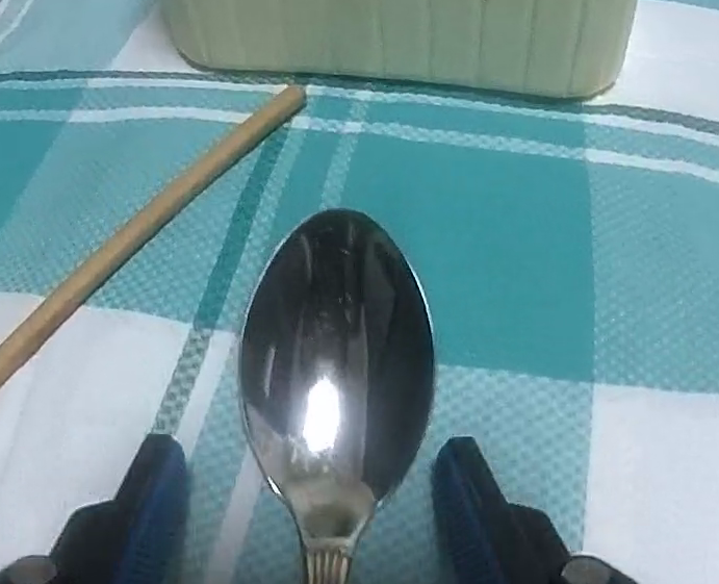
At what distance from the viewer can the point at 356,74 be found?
0.646 ft

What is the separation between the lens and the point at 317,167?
0.177 meters

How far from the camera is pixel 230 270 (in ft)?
0.517

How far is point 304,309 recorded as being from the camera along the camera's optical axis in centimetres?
12.7

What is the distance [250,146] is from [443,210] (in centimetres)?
6.0

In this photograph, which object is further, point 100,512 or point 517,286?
point 517,286

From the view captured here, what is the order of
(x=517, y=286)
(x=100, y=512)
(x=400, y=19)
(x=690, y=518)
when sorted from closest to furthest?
(x=100, y=512) < (x=690, y=518) < (x=517, y=286) < (x=400, y=19)

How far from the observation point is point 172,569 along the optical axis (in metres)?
0.115

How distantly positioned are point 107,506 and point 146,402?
0.152 ft

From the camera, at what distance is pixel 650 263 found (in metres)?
0.153

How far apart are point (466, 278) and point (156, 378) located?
77 millimetres

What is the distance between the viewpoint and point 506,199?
0.167 m

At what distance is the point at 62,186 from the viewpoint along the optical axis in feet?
0.588

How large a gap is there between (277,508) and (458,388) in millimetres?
46

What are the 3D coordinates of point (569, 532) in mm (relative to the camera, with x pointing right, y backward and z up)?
(43, -118, -48)

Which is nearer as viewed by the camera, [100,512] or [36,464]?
[100,512]

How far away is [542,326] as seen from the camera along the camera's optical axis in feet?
0.476

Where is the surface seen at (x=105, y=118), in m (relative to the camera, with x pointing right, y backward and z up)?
(-0.084, -0.196, 0.058)

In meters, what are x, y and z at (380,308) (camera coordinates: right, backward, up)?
(0.004, -0.127, -0.003)

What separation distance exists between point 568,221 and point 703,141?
0.064 metres

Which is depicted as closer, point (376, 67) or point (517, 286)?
point (517, 286)

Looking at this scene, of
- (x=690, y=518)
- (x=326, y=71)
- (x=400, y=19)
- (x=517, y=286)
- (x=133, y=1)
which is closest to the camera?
(x=690, y=518)

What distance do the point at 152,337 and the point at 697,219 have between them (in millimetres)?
148
